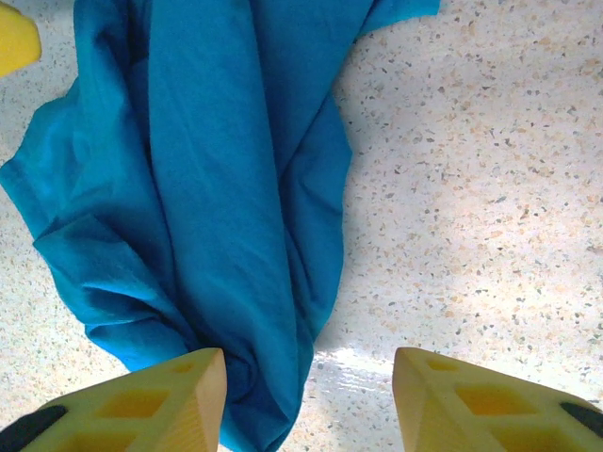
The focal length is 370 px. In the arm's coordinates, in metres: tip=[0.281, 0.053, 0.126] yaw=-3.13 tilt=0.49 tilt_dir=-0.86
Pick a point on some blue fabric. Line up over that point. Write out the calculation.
Blue fabric: at (174, 187)
Going straight down, the gripper lands at: (375, 274)
Error right in the image ≈ -0.083 m
Error up in the image ≈ 0.048 m
Image right, in the arm's axes = (cos(yaw), sin(yaw)) = (cos(-3.13), sin(-3.13)) = (-1.000, -0.012)
Image up, in the arm's axes = (-sin(yaw), cos(yaw)) = (0.012, -1.000)
Move = error right × image right + error up × image up = -0.083 × (-1.000, -0.012) + 0.048 × (0.012, -1.000) = (0.084, -0.047) m
New position = tip + move = (0.281, 0.053) + (0.084, -0.047) = (0.365, 0.006) m
Length of the move = √(0.084² + (-0.047)²) = 0.096 m
Lined up before the move (within 0.02 m)? 0.096 ≥ 0.02, so no
